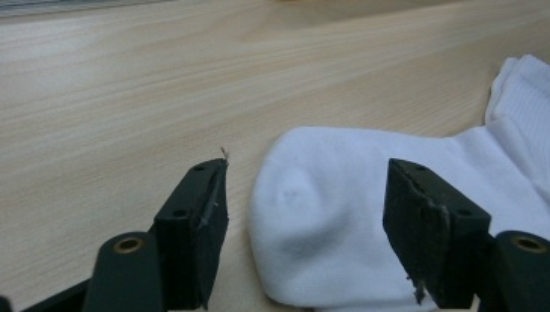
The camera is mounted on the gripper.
Input: If I'm looking through this camera, how far away is the surface at [174, 82]? Use metres.
Output: 0.168 m
Input: Depth to the surface at [407, 118], please. Use metres.
Output: 0.195 m
Input: How far away from the viewer does the surface at [196, 24] sit? Use metres.
Output: 0.199 m
Input: distance camera the surface at [392, 235]
Use metres.
Output: 0.097 m
Input: The surface at [501, 300] — depth? Use metres.
Output: 0.058 m
Input: The surface at [485, 192] — depth? Use metres.
Output: 0.173 m
Input: Is the surface at [347, 91] less than 0.5 m from the camera? True or false?
Output: true
